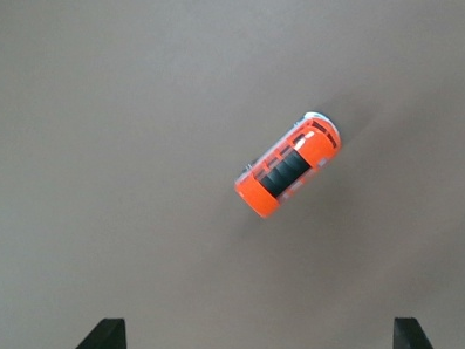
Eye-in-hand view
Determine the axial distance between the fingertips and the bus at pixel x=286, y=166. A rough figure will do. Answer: About 30 centimeters, forward only.
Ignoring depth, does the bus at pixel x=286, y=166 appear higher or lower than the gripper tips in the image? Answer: In the image, the bus at pixel x=286, y=166 appears higher than the gripper tips.
